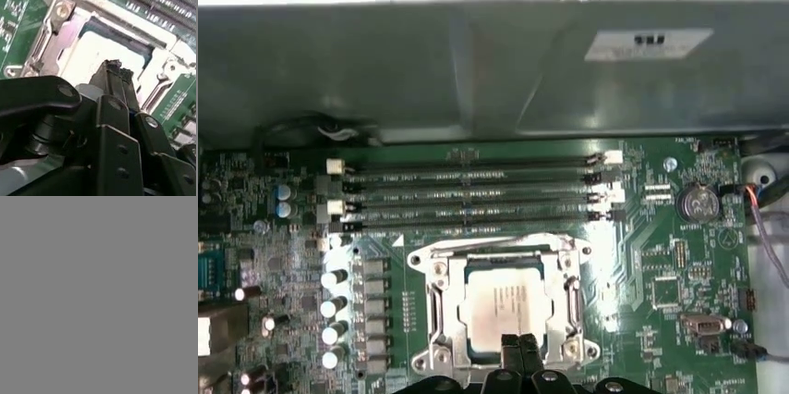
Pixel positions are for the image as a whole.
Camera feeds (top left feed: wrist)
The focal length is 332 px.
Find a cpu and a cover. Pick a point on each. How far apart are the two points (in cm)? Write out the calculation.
Cpu: pixel (108, 47), depth ≈ 18.3 cm
Cover: pixel (64, 10), depth ≈ 17.8 cm
Gap across the image ≈ 3.1 cm
Depth gap = 18.3 - 17.8 = 0.5 cm
Straight-line distance = √(gap across the image² + depth gap²) = √(3.1² + 0.5²) = 3.1 cm
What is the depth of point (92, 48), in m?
0.184
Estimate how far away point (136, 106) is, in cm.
14.5
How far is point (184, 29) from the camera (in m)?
0.181
